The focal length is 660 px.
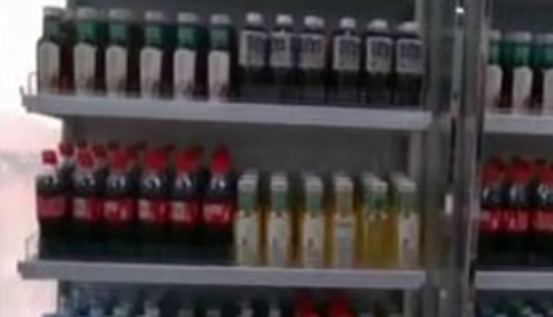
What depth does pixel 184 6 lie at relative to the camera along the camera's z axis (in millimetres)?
1773

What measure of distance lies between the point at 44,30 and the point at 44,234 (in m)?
0.442

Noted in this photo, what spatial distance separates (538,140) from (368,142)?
46.7cm

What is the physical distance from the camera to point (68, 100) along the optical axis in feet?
4.811

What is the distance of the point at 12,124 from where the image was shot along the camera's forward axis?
1.907 meters

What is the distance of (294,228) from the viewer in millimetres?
1497

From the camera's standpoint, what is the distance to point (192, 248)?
1.490 metres

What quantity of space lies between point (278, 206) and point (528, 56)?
672 millimetres

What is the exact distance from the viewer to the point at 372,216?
1.477 meters

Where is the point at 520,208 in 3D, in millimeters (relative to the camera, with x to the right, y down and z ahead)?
(564, 115, 1472)

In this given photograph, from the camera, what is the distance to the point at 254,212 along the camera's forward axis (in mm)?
1469

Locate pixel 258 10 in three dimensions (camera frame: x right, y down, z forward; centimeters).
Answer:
(-4.1, -38.2, 175.2)

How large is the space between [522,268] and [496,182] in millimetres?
207

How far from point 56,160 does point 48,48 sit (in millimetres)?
243

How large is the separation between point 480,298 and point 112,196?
97.4 centimetres

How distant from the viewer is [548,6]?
1.679m

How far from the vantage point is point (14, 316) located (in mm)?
1870

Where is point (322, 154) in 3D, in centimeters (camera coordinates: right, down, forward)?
(12.9, -0.9, 178.2)
